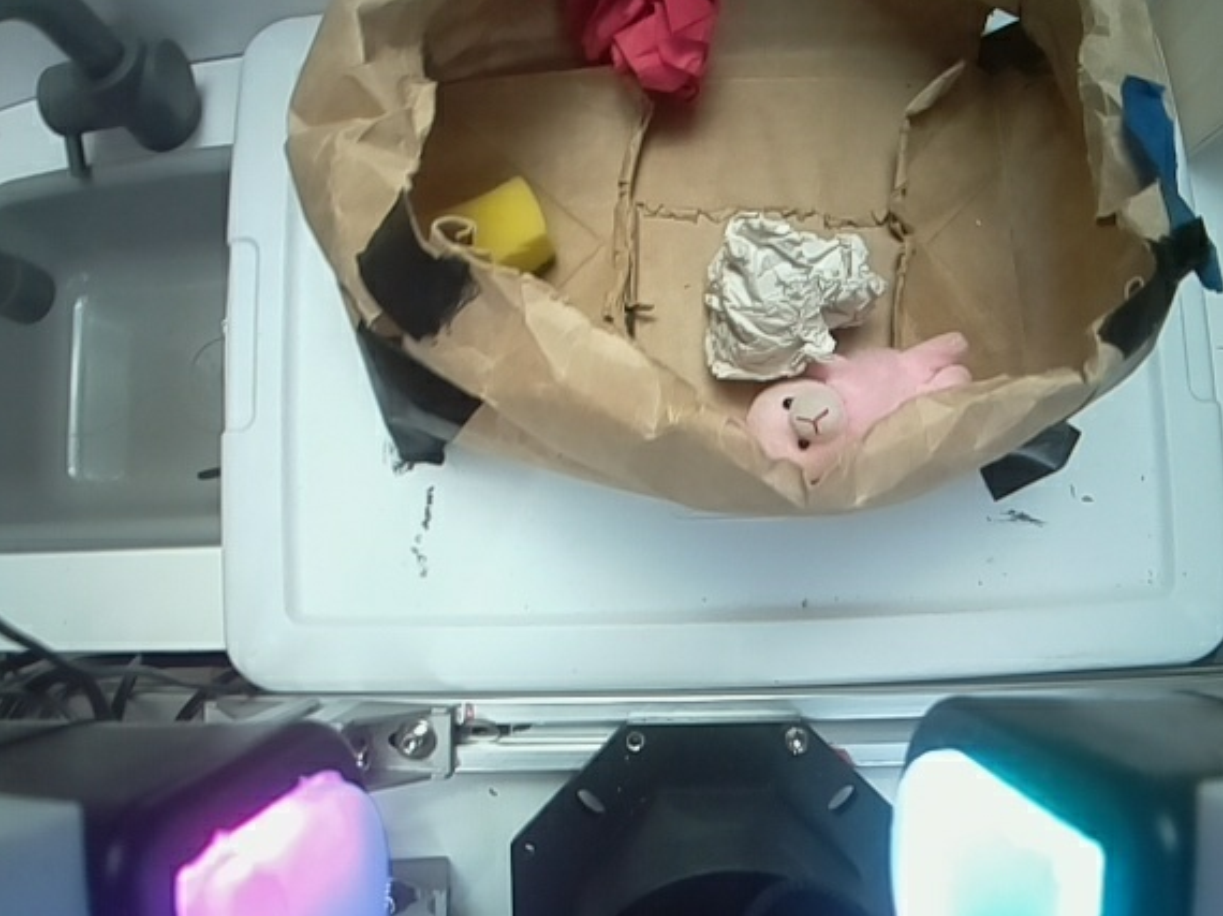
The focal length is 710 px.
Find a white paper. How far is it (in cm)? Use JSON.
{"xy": [786, 284], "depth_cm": 22.8}
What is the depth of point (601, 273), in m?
0.28
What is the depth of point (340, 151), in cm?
17.8
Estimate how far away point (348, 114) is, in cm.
19.7
